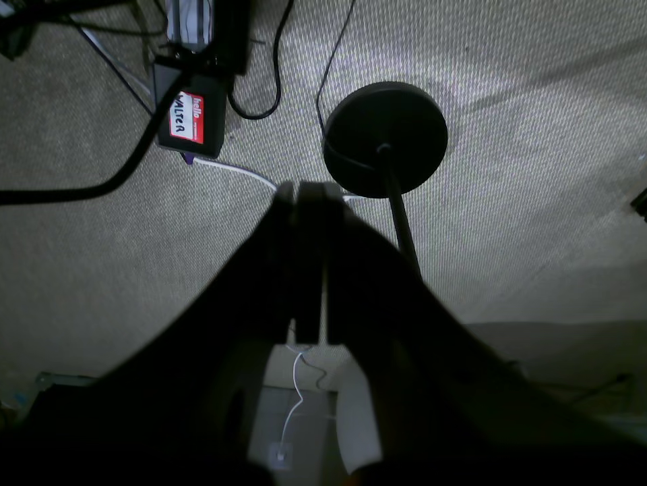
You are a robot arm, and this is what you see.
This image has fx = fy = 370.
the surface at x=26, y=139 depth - 64 cm
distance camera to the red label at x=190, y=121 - 53 cm
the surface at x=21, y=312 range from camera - 104 cm
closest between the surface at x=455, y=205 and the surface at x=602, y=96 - The surface at x=602, y=96
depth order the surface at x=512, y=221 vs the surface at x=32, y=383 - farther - The surface at x=32, y=383
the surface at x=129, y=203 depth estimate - 75 cm
